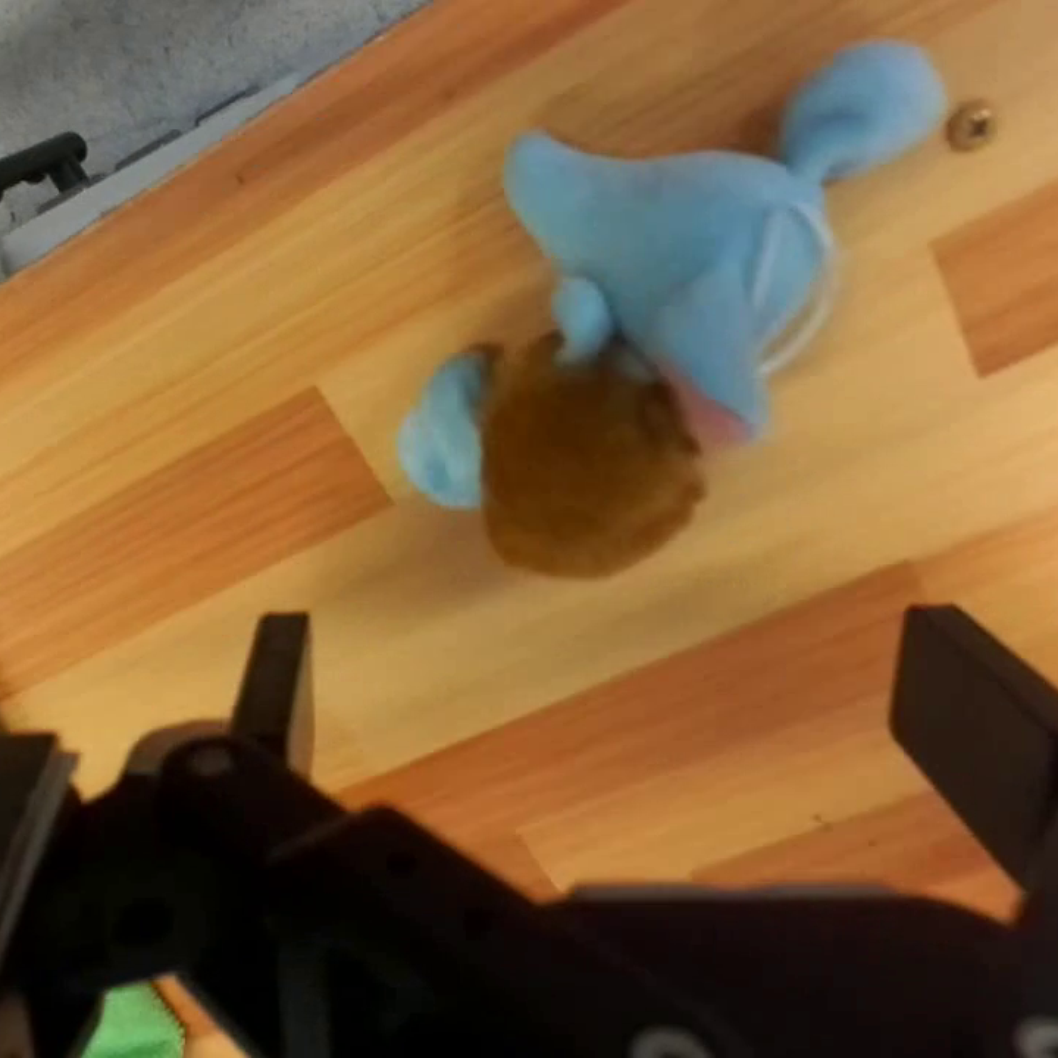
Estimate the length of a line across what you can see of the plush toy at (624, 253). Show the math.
True span ~ 5.9 cm
Endpoints: (508, 188), (797, 352)
Apparent span = sqrt((797 - 508)**2 + (352 - 188)**2) = 332 px
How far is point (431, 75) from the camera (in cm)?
17.8
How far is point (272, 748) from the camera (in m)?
0.12
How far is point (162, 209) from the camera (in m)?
0.19
